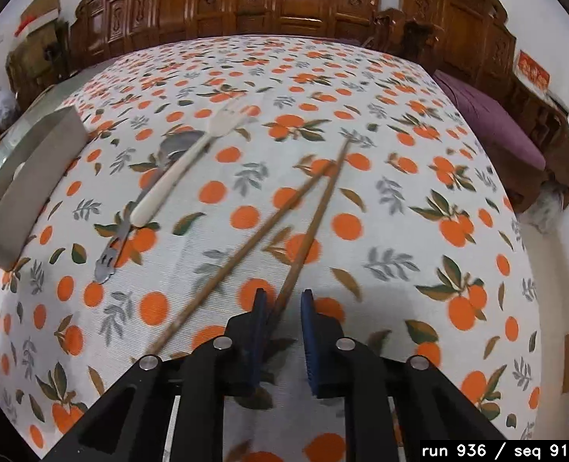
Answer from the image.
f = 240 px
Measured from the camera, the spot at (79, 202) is 16.5 cm away.
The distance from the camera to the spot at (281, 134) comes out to 21.1 cm.
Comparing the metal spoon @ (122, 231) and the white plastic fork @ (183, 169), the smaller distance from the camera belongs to the metal spoon.
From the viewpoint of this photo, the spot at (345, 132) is 21.8 cm away.
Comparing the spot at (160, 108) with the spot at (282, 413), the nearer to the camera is the spot at (282, 413).
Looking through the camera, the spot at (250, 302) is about 12.9 cm away.
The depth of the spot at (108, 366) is 9.9 cm.
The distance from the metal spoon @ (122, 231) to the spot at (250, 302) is 11.0 cm.
